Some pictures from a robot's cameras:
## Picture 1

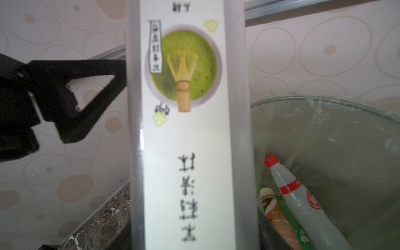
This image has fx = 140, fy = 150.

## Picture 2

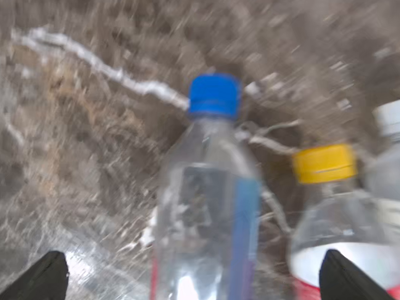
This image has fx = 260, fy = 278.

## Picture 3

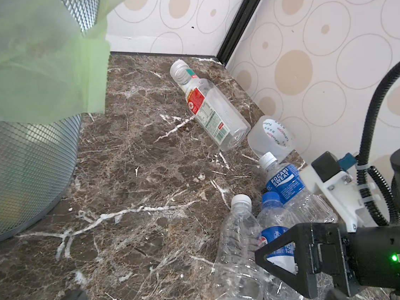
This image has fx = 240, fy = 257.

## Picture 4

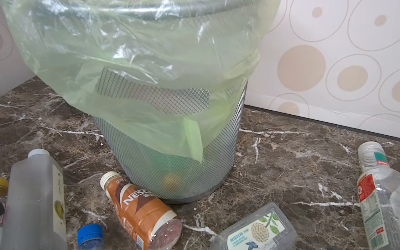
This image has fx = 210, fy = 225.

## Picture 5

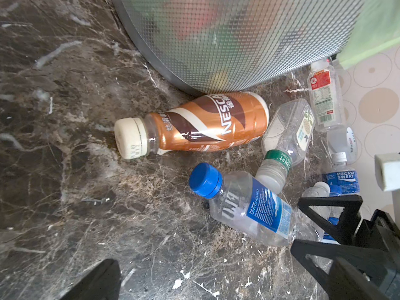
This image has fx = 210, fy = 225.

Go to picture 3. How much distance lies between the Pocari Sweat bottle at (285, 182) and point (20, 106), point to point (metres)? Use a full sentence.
The actual distance between the Pocari Sweat bottle at (285, 182) and point (20, 106) is close to 0.376 m.
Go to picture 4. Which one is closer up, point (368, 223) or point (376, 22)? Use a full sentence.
Of the two, point (368, 223) and point (376, 22), the one nearest the camera is point (368, 223).
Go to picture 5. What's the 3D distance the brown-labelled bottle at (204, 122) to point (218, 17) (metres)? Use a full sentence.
The Euclidean distance from the brown-labelled bottle at (204, 122) to point (218, 17) measures 0.082 m.
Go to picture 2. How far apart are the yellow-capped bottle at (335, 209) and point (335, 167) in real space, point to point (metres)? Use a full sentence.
The distance of the yellow-capped bottle at (335, 209) from point (335, 167) is about 0.021 m.
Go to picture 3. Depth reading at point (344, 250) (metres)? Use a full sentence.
Seen from the camera, point (344, 250) lies at a depth of 0.230 m.
